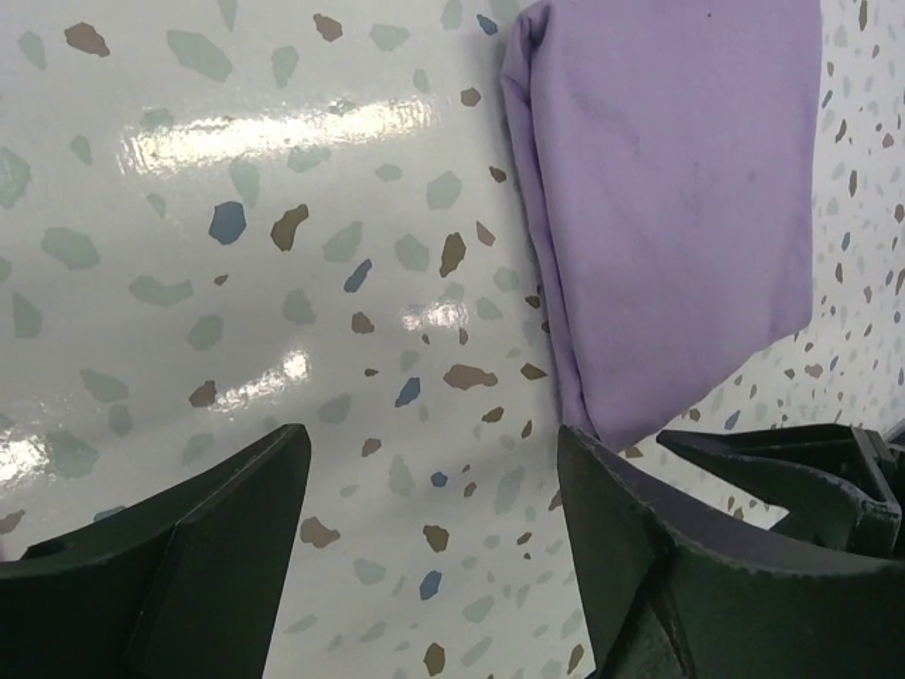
Query: Tell me the along-axis distance from the gripper's tips to the purple cloth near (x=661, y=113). Measure in cm. Round it.
Result: Roughly 19 centimeters ahead of the tips.
Query: How far left or right should I steer the arm to line up with the purple cloth? Measure in cm. Round it.
Result: Probably 11 centimeters to the right.
